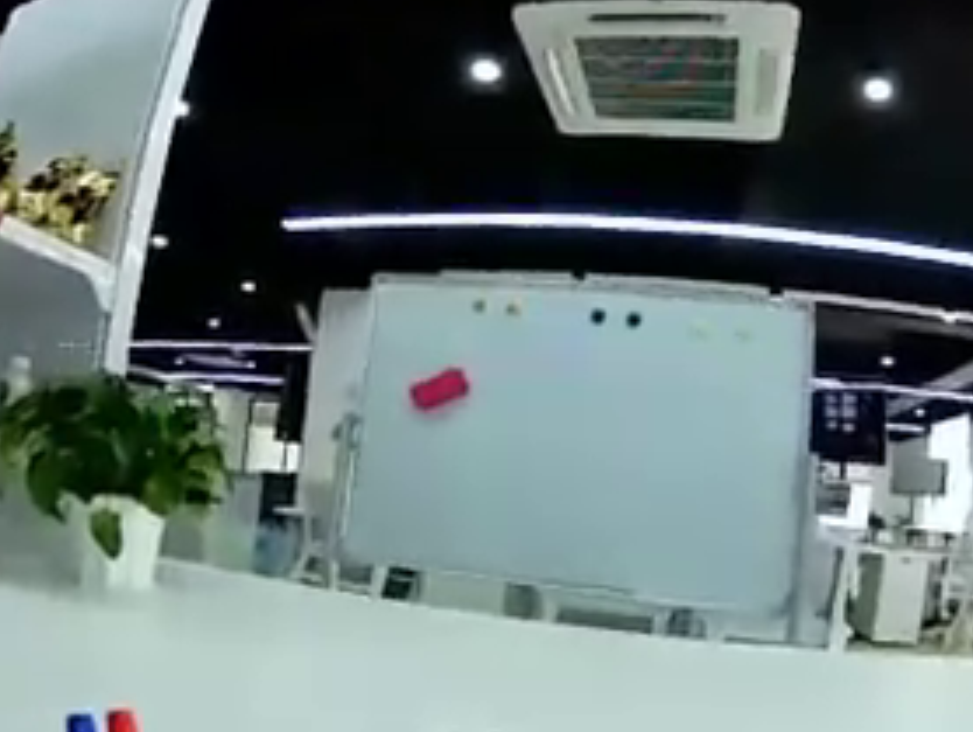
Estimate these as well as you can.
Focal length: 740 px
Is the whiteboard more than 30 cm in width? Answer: Yes.
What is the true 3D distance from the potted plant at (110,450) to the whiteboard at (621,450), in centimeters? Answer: 89.0 cm.
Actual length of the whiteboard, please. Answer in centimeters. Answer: 87.6 cm.
